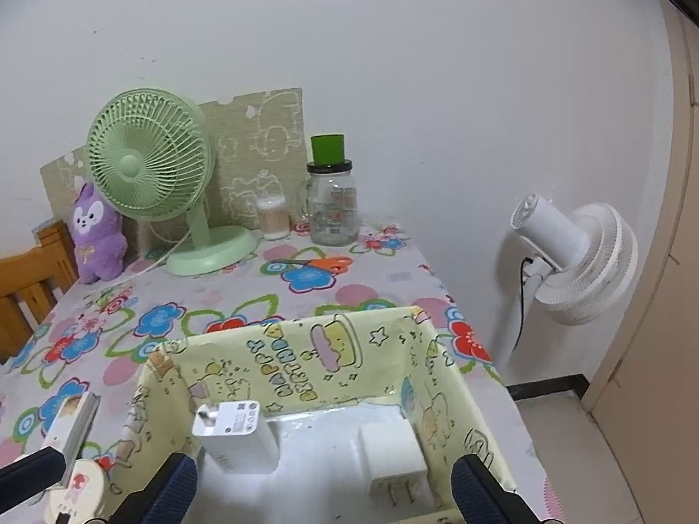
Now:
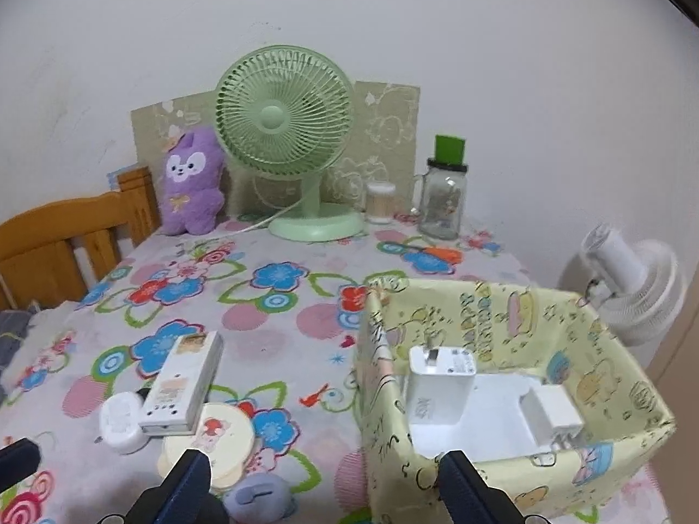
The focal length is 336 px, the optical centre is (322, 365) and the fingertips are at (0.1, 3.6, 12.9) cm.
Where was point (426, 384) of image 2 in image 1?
[209, 444]
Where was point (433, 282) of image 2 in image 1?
[213, 336]
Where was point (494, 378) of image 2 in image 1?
[330, 415]
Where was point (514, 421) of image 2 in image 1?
[344, 465]
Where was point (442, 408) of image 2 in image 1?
[246, 460]
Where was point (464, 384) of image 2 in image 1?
[254, 439]
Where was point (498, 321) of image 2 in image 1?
[307, 359]
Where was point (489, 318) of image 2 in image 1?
[294, 358]
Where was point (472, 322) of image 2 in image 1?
[272, 366]
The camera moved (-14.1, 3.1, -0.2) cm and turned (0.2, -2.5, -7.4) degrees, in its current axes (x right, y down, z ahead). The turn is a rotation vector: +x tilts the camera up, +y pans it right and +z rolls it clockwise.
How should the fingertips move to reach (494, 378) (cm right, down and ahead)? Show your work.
In image 1: (330, 415)
Lens distortion: too large to triangulate
Depth ≈ 27.5 cm
Right of the camera ≈ 15.5 cm
Down from the camera ≈ 1.2 cm
Offset = (right, down, depth) - fingertips = (15.5, 1.2, 27.5) - (0.1, 3.6, 12.9) = (15.4, -2.4, 14.6) cm
Between the fingers? no
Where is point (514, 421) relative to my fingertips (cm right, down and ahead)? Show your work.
In image 1: (344, 465)
Lens distortion: too large to triangulate
Depth ≈ 24.3 cm
Right of the camera ≈ 15.9 cm
Down from the camera ≈ 4.6 cm
Offset = (right, down, depth) - fingertips = (15.9, 4.6, 24.3) - (0.1, 3.6, 12.9) = (15.8, 1.0, 11.4) cm
Between the fingers? no
